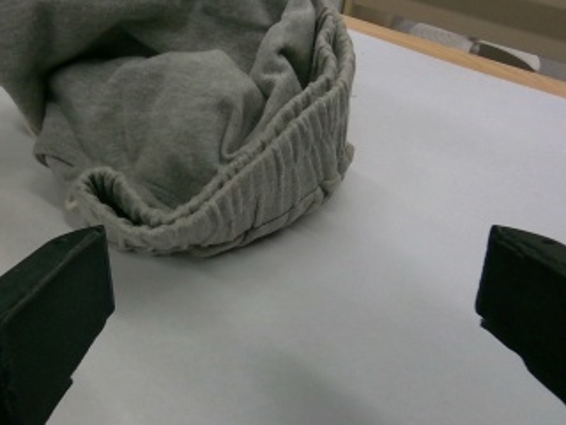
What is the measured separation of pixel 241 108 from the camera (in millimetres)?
150

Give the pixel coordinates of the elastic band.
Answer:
[257, 204]

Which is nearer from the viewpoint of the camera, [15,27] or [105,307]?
[105,307]

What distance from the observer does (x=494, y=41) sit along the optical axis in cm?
124.9

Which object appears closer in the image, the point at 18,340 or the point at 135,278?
the point at 18,340

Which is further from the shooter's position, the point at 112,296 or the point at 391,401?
the point at 391,401

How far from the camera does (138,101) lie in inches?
6.45

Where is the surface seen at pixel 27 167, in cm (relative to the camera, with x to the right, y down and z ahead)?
(-14.2, -2.5, 20.4)

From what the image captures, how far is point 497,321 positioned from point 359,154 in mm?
167

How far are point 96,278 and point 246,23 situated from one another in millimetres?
147

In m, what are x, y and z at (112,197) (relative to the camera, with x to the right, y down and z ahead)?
(-0.062, -0.005, 0.137)

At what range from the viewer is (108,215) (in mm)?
129

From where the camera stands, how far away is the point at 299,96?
0.489ft

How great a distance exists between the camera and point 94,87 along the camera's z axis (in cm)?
17.0

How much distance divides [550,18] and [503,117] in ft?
3.762

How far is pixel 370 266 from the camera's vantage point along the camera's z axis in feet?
0.604

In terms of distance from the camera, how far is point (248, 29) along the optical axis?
0.182m

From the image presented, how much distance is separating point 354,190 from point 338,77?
7.9 cm
